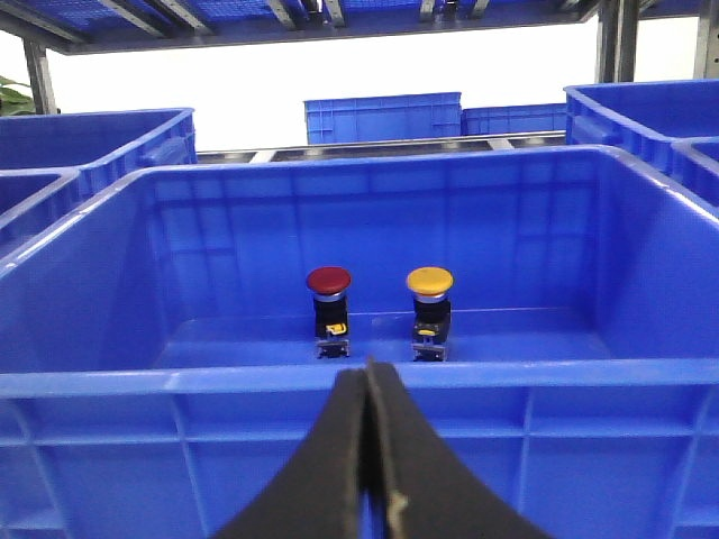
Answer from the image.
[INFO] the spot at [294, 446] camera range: 23 cm
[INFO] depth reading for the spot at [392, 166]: 49 cm
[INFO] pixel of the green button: green button not visible
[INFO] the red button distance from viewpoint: 47 cm
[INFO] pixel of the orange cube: not in this picture
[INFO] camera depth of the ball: no ball in view
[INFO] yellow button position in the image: [429, 280]
